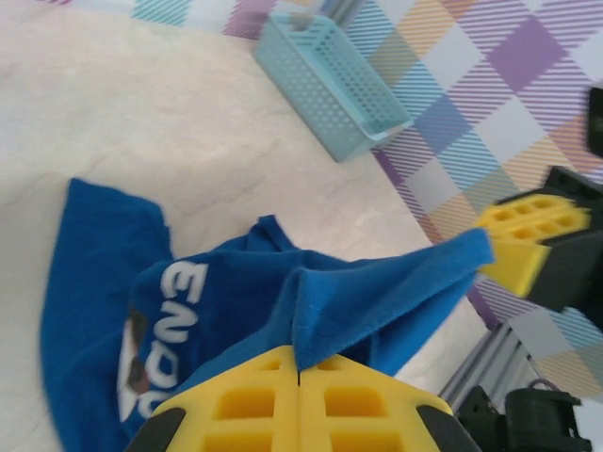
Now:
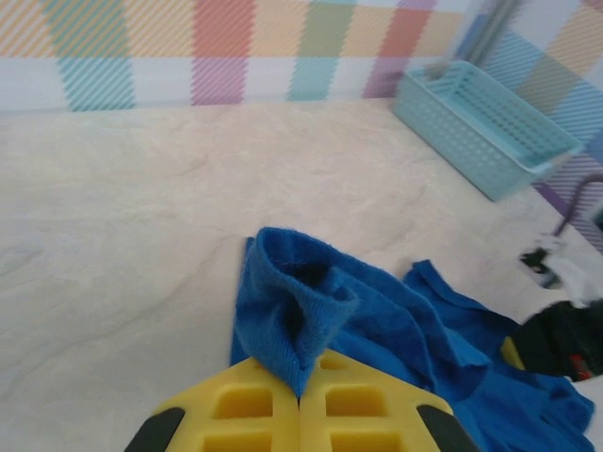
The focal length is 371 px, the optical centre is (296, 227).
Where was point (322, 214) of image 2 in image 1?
[168, 158]
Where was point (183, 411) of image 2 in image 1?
on the gripper
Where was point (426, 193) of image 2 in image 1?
[279, 147]
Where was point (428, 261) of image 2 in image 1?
[273, 216]
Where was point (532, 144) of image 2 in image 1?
[375, 112]
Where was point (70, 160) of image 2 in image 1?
out of view
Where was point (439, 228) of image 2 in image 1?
[287, 183]
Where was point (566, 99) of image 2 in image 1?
[406, 76]
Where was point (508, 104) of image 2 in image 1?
[360, 71]
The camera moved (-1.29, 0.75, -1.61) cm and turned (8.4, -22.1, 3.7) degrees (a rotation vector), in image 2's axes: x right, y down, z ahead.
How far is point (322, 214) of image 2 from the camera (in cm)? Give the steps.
In image 1: (168, 158)
Lens distortion: small
With the camera's turn undone = (168, 158) rotated by (-8.4, 22.1, -3.7) degrees = (315, 219)
Shift in x = 315 - 322 = -7 px, too small to triangulate
Depth ~ 51.1 cm
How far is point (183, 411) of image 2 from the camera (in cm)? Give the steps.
In image 1: it moves with the camera, so can't triangulate
Depth ~ 6.2 cm
